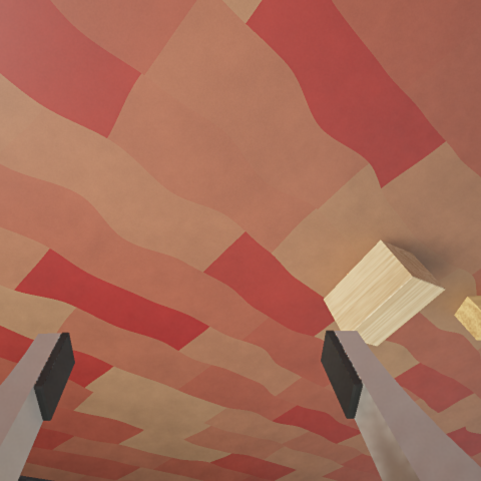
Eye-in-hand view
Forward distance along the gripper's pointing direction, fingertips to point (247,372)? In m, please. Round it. I'd say 0.23 m.
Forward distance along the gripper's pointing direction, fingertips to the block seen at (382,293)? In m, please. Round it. I'd say 0.17 m.
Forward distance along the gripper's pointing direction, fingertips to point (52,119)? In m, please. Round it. I'd say 0.14 m.
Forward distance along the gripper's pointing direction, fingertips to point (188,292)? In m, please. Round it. I'd say 0.19 m.
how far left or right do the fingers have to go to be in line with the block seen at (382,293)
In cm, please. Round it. Just about 16 cm to the right.
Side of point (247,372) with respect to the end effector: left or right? Should be right.
